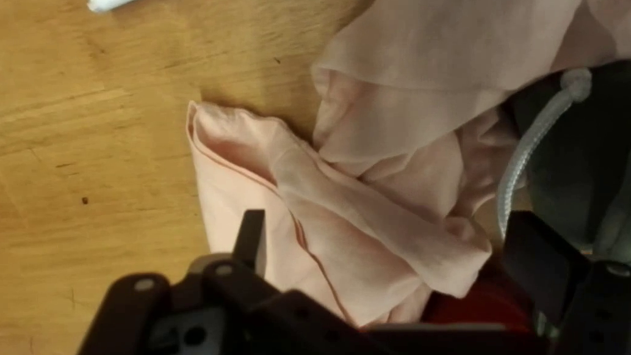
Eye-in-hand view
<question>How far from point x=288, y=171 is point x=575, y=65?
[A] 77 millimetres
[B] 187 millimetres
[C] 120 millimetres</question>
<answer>C</answer>
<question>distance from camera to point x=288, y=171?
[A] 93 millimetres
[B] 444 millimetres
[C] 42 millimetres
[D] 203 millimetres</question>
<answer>D</answer>
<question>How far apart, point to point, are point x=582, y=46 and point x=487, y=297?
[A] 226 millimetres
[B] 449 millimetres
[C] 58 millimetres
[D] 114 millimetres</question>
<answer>D</answer>
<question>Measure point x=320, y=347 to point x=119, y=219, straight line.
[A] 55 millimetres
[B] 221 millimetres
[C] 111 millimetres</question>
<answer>B</answer>
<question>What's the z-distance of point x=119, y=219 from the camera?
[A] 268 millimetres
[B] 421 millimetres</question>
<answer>A</answer>
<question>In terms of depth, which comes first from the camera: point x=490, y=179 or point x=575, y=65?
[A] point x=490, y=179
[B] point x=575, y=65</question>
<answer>B</answer>
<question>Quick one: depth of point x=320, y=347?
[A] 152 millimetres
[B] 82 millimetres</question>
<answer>B</answer>
